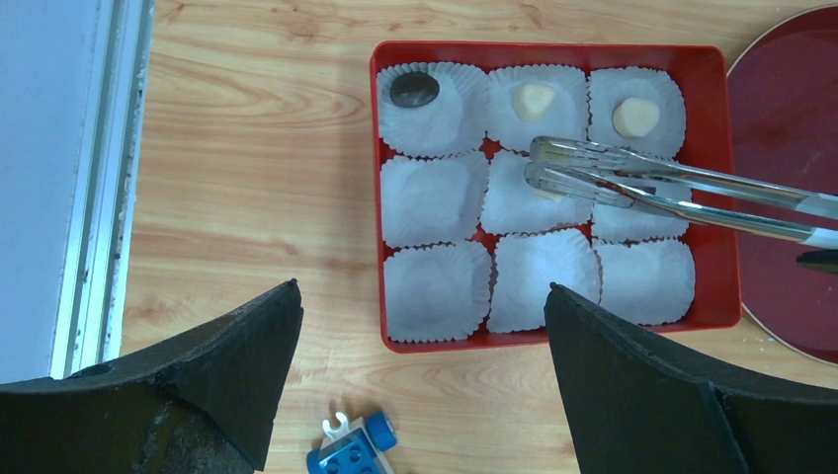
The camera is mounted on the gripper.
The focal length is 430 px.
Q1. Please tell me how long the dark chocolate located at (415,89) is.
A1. It comes to about 3.7 centimeters.

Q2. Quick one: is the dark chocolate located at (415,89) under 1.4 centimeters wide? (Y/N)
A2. N

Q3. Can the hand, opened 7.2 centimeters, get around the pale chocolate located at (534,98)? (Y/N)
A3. Y

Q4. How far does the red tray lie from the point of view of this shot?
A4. Maybe 30.7 centimeters.

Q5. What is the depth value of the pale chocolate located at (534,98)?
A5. About 32.4 centimeters from the camera.

